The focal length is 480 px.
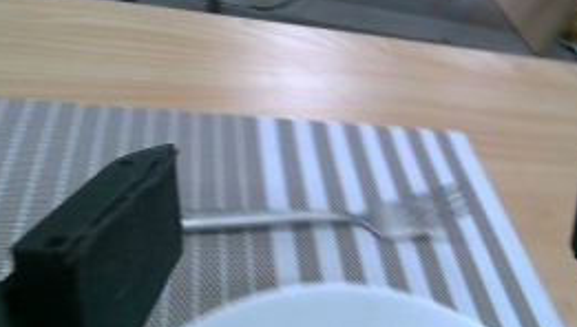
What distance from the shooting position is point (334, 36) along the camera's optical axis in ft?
1.290

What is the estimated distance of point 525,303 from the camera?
24.8cm

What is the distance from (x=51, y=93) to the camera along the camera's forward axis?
290 millimetres

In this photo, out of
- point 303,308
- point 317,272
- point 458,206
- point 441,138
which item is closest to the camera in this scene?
point 303,308

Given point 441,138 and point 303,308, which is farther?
point 441,138

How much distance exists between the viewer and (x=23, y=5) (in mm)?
341

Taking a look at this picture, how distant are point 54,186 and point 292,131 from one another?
0.135m

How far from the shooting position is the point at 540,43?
183.7 centimetres

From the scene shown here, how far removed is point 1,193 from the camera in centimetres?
24.1

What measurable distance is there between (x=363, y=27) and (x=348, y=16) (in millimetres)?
77

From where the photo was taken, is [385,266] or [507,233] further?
[507,233]

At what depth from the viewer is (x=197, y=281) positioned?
0.227 meters

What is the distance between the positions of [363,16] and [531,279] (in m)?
1.648

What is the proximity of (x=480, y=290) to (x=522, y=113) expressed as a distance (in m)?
0.185

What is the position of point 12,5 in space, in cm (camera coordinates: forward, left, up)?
(33.9, 18.6, 10.8)

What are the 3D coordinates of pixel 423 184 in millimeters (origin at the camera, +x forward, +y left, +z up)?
(295, -85, -13)

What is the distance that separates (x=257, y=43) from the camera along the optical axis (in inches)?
14.36

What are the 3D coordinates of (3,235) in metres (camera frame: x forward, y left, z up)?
(0.228, 0.126, -0.032)

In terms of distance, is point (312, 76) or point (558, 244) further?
point (312, 76)

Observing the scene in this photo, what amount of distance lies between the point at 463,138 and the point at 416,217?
92 mm

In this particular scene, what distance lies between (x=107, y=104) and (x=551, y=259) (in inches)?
10.96

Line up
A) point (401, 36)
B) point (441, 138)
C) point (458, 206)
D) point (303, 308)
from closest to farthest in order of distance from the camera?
point (303, 308), point (458, 206), point (441, 138), point (401, 36)

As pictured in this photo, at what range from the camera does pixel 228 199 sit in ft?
0.855
